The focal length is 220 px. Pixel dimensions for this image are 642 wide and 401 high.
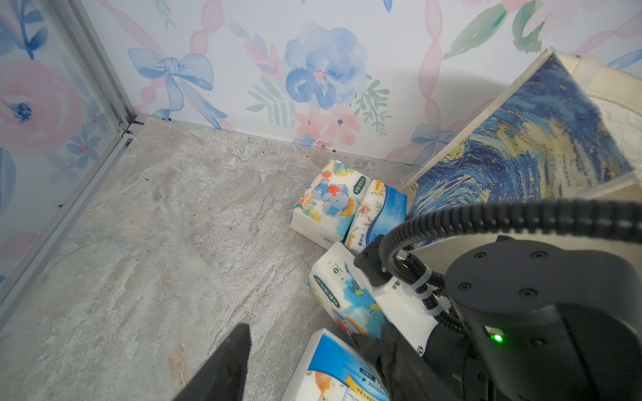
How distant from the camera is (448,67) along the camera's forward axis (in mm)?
401

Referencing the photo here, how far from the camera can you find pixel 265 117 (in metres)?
0.48

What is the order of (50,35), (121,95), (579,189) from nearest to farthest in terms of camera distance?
(579,189)
(50,35)
(121,95)

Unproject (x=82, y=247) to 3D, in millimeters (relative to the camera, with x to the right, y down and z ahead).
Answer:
(-325, 56, 311)

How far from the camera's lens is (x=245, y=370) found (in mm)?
89

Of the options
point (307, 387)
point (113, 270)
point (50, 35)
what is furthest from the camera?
point (50, 35)

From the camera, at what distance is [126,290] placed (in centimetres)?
29.6

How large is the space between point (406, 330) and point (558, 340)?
118 millimetres

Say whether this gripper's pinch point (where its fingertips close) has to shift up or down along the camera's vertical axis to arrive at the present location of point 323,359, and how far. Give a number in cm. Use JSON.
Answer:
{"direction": "down", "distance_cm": 10.6}

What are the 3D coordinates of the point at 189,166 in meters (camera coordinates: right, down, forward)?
(-0.234, -0.064, 0.415)

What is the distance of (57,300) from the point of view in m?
0.28

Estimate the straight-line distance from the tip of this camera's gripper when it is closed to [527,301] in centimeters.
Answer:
9.3

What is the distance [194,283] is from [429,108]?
517 mm

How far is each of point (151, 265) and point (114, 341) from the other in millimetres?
89

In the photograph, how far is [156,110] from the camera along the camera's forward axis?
0.47 meters

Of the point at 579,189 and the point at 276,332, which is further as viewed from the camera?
the point at 276,332

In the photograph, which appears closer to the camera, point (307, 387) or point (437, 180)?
point (307, 387)

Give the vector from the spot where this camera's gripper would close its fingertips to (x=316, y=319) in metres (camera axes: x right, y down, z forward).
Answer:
(0.000, 0.105, 0.229)

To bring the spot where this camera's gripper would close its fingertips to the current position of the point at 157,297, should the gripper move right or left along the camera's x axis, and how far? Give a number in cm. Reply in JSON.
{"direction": "left", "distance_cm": 21.1}

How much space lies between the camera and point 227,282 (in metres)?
0.33

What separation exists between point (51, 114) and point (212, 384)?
50.4 centimetres

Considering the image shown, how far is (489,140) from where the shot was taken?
10.27 inches

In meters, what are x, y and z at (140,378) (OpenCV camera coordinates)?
(-0.201, 0.186, 0.255)

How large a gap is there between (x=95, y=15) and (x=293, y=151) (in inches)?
14.62

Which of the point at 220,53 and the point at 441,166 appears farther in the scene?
the point at 220,53

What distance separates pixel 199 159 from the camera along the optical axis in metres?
0.43

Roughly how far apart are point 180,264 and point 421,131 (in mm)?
521
